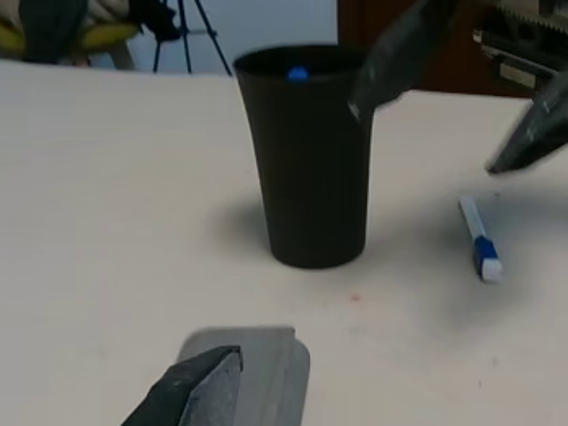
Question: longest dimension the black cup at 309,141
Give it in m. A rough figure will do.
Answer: 0.13

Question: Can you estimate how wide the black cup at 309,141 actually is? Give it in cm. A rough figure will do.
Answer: 6

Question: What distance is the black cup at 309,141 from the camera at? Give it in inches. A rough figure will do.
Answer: 13

